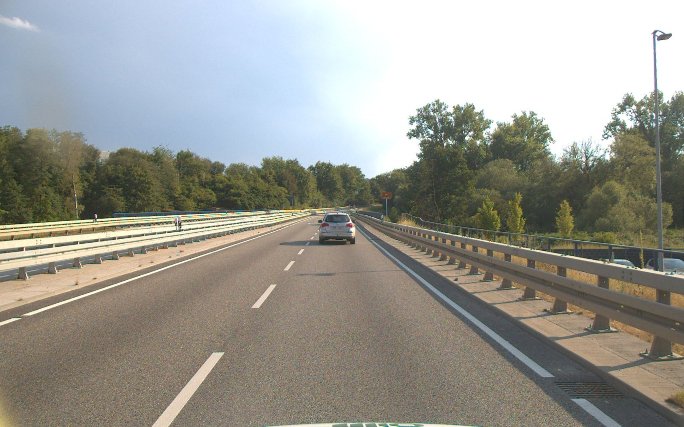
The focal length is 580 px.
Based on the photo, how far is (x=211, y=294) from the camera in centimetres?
1149

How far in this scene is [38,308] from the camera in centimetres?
975

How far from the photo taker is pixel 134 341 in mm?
7320

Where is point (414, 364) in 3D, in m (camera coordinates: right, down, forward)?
(0.72, 1.59, 6.21)

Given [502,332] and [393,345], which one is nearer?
[393,345]

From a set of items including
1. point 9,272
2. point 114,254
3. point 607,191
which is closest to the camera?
point 9,272

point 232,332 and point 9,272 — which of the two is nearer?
point 232,332

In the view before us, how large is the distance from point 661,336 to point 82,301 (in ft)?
31.1

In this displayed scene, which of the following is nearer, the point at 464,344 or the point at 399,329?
the point at 464,344

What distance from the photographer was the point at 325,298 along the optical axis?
11.0 metres

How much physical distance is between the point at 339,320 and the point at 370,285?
431cm

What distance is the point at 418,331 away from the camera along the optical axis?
7928mm

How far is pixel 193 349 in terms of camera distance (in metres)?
6.88

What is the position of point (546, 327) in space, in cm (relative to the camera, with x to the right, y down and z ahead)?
(273, 154, 788)

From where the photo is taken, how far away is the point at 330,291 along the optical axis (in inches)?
472

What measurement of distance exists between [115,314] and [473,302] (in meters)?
6.11

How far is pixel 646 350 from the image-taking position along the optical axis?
21.0 feet

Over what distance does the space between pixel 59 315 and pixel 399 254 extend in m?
14.9

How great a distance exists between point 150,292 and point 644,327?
9357 millimetres

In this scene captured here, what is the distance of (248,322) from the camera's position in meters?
8.52

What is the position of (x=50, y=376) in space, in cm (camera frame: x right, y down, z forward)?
(-294, 157, 570)

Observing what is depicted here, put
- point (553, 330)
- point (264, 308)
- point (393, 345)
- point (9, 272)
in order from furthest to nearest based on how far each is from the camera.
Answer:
point (9, 272), point (264, 308), point (553, 330), point (393, 345)

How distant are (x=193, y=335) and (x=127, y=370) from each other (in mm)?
1744
